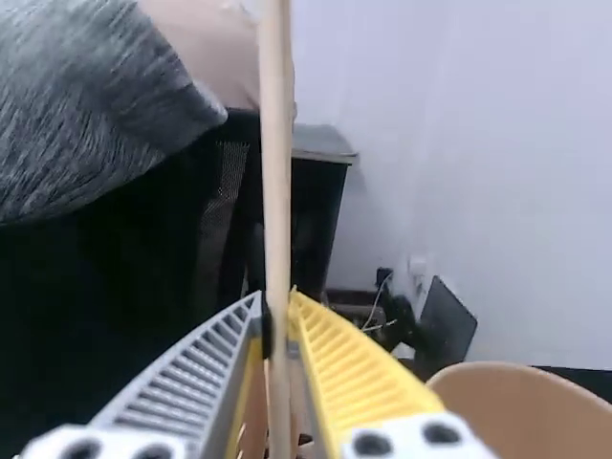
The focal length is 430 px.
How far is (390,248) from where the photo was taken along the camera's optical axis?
158.9cm

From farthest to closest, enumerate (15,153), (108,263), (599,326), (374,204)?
1. (374,204)
2. (599,326)
3. (108,263)
4. (15,153)

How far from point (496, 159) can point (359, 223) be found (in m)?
0.607

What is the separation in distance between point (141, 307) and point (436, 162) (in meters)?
1.011

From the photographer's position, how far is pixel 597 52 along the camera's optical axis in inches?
31.33

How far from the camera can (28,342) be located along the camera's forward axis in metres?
0.376

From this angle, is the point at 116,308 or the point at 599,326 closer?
the point at 116,308

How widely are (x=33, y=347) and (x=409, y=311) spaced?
3.974ft

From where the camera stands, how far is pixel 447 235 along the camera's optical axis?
125.2 centimetres

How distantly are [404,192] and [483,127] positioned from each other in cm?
43.4

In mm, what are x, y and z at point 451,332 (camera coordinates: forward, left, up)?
(1226, -439, -306)

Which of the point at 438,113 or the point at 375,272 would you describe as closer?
the point at 438,113

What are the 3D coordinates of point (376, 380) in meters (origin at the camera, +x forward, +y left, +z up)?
(0.093, -0.017, -0.033)

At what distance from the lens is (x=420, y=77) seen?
4.504 ft

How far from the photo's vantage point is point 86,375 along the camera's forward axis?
1.173 feet

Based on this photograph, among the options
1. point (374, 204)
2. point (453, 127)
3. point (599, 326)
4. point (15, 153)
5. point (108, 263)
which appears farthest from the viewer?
point (374, 204)

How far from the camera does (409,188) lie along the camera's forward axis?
4.920ft

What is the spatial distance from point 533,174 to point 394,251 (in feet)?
2.289

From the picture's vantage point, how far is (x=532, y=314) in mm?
935

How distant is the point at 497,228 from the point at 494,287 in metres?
0.143

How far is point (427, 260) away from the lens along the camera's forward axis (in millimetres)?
1347

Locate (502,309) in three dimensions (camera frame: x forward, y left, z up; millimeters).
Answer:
(1024, -485, -201)

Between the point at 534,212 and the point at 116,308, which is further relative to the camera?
the point at 534,212
